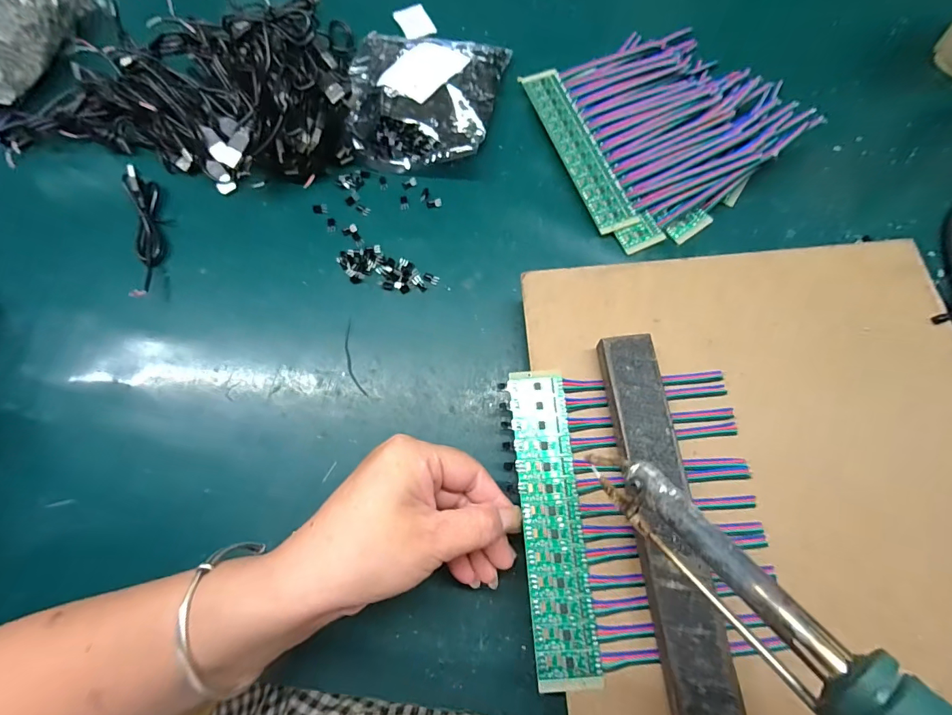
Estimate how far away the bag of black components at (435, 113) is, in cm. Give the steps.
Edges: (349, 67), (507, 67)
Real size ≈ 13.7 cm
Size in the image = 507 − 349 = 158 px
Focal length ≈ 420 px
Distance from the camera = focal length × real size / size in the image = 420 × 13.7 / 158 = 36.4 cm
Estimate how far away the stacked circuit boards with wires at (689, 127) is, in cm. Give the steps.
Edges: (598, 232), (824, 115)
Real size ≈ 20.7 cm
Size in the image = √((824 − 598)² + (232 − 115)²) = 254 px
Distance from the camera = focal length × real size / size in the image = 420 × 20.7 / 254 = 34.2 cm
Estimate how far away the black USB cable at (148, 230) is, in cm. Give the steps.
Edges: (132, 163), (141, 296)
Real size ≈ 10.9 cm
Size in the image = √((141 − 132)² + (296 − 163)²) = 133 px
Distance from the camera = focal length × real size / size in the image = 420 × 10.9 / 133 = 34.4 cm
